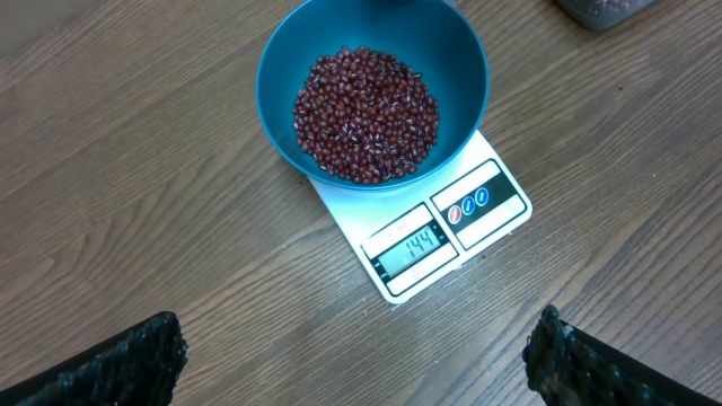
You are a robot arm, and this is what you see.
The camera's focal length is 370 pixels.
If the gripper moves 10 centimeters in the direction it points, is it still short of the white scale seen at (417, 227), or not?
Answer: yes
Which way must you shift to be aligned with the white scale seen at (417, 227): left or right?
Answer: right
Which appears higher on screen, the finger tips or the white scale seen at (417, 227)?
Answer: the white scale seen at (417, 227)
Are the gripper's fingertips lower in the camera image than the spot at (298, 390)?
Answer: no
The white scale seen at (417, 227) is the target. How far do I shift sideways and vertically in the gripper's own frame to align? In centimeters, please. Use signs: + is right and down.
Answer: (4.8, 8.6)
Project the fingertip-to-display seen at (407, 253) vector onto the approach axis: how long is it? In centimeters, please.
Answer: 19.4
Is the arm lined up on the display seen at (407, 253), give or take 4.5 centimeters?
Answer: no
